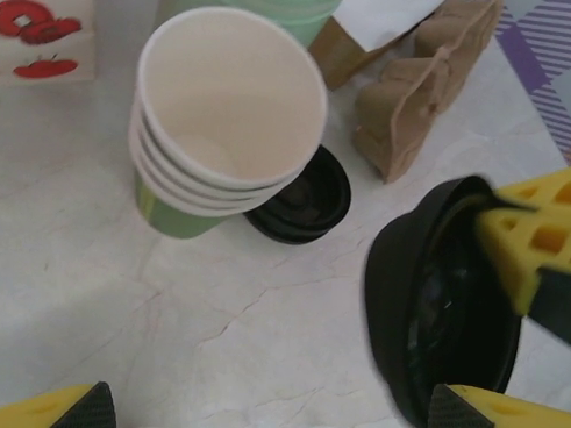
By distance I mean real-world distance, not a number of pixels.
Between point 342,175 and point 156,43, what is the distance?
202 millimetres

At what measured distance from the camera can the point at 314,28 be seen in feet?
0.914

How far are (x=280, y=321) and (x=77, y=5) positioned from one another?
0.250 metres

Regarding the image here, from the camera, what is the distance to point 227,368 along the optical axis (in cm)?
32.1

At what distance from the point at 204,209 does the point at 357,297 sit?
0.630 feet

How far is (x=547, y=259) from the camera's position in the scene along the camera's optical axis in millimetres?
144

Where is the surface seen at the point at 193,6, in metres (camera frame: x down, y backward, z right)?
(-0.117, -0.260, -0.052)

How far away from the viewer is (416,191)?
1.442ft

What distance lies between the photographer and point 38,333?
282 millimetres

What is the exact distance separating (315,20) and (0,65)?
205 mm

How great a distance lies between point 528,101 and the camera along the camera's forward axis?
54.6 cm

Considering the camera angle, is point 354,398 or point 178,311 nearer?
point 178,311

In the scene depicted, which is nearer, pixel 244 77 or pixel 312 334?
pixel 244 77

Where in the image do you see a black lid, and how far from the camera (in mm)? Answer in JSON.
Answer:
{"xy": [433, 305], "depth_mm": 179}

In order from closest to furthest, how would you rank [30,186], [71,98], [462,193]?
1. [462,193]
2. [30,186]
3. [71,98]

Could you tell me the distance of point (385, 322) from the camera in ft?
0.436

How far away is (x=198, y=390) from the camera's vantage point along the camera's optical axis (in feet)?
1.014

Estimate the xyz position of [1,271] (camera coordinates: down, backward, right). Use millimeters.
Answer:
(37, -284, -183)
